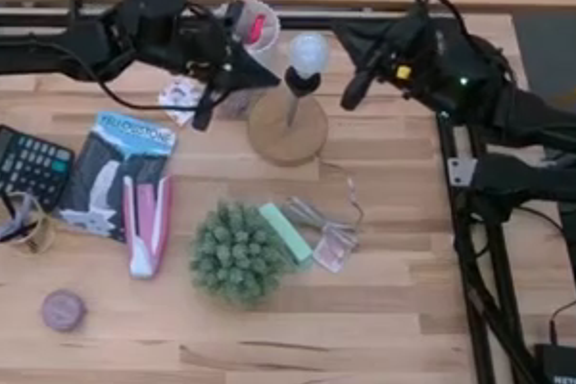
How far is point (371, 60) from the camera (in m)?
0.830
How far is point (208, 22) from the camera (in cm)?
76.6
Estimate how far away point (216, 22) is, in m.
0.760
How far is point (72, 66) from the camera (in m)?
0.774
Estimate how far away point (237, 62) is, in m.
0.825
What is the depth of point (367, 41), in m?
0.826
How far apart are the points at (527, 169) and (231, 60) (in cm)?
47.0
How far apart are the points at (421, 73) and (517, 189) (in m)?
0.256
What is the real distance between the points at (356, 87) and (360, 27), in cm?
10.7
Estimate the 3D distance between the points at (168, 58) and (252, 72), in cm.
11.7
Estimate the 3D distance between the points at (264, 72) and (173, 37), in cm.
13.0
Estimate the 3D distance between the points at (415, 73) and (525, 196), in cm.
28.2
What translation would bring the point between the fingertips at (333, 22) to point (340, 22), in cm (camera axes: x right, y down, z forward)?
0.9, 0.1, -0.9
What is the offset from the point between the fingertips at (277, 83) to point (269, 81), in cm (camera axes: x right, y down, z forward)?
-1.1, -0.2, -0.8
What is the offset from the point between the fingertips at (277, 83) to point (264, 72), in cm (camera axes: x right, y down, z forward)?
-1.9, -1.5, -0.8
